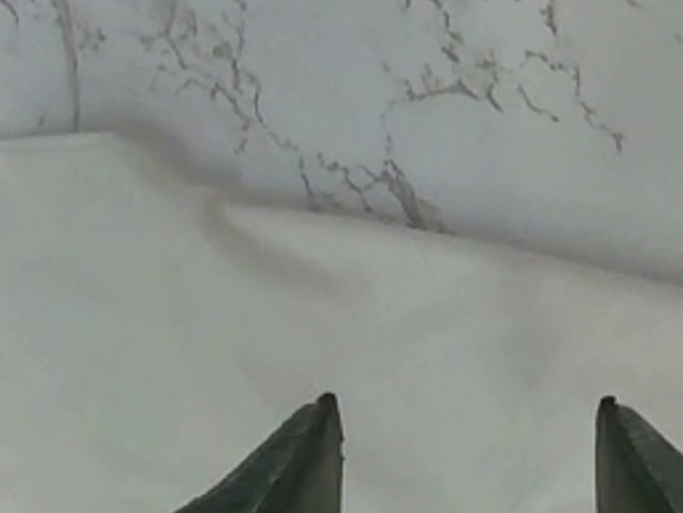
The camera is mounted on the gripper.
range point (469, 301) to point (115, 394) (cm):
9.0
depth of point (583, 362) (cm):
24.5
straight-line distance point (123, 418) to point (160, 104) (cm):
7.7
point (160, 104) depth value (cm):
25.9
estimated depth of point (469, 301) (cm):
24.9
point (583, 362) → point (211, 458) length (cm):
9.4
